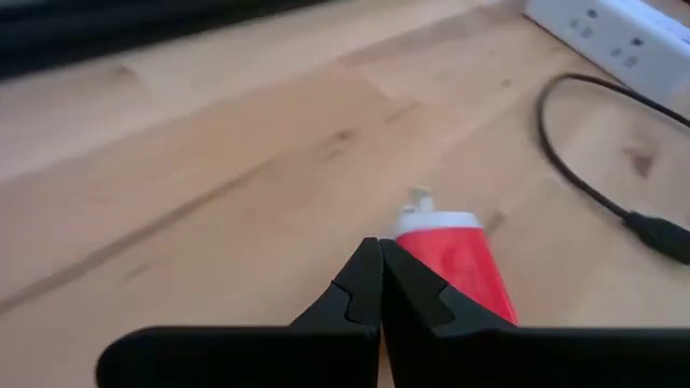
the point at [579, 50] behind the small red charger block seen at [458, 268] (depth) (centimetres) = 18.9
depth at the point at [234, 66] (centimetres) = 18.6
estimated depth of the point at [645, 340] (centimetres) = 3.5
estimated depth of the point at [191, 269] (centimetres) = 11.7
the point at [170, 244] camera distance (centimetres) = 12.1
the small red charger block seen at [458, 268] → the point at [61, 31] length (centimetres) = 19.2
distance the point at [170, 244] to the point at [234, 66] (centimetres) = 10.8
